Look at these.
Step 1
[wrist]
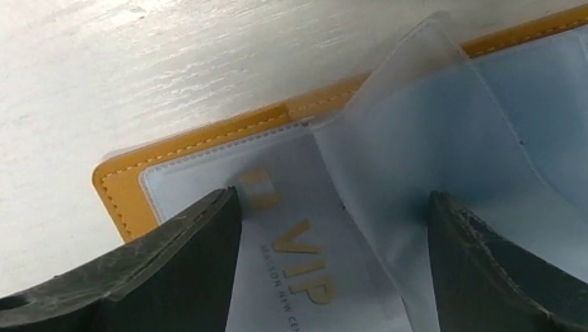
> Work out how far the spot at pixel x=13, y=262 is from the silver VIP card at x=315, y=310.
Looks like 9.3 cm.
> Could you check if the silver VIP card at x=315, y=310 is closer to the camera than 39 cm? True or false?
true
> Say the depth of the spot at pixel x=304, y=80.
Depth: 14.4 cm.
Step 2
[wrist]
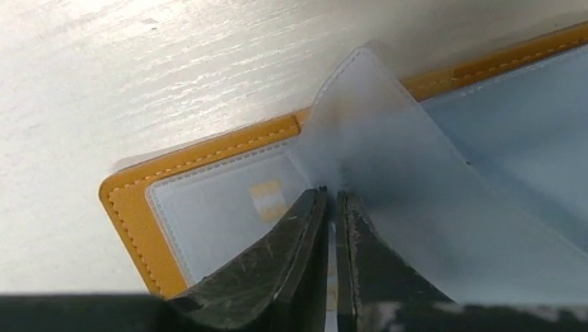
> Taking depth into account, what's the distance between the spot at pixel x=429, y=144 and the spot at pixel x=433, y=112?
approx 0.9 cm
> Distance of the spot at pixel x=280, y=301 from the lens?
The depth is 7.6 cm.
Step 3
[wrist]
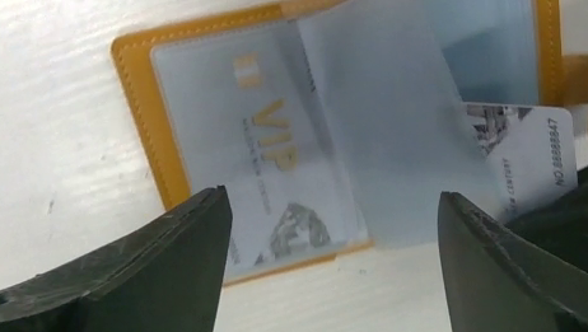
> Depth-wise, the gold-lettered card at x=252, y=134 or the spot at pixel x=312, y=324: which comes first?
Looks like the gold-lettered card at x=252, y=134.
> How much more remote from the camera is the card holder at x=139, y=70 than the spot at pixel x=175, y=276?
by 8.6 cm
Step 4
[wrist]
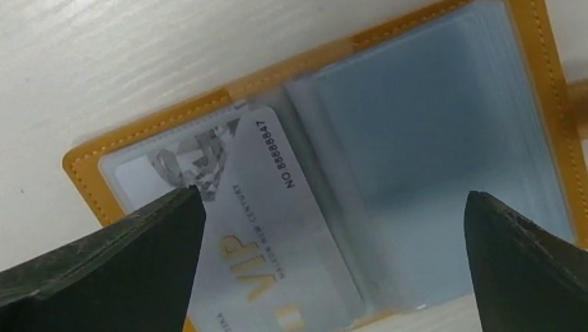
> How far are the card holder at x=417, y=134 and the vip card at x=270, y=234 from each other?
The distance is about 5.9 cm.
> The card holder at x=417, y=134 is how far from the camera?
Close to 17.0 cm.
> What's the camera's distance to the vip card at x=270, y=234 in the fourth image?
18.8 cm, roughly.
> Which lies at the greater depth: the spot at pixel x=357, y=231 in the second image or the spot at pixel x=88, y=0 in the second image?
It would be the spot at pixel x=88, y=0 in the second image.
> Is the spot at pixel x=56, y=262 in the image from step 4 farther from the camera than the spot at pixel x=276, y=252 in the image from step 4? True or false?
false
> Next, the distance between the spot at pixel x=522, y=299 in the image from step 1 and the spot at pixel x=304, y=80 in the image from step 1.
Looks like 8.6 cm.
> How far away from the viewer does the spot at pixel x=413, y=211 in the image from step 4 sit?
About 18.1 cm from the camera.
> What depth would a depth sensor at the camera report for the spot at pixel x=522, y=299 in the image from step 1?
The spot at pixel x=522, y=299 in the image from step 1 sits about 7.3 cm away.
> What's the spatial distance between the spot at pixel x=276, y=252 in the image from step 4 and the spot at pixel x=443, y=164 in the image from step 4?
The distance is about 6.3 cm.
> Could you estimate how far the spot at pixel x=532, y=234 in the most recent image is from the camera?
The spot at pixel x=532, y=234 in the most recent image sits about 10.4 cm away.
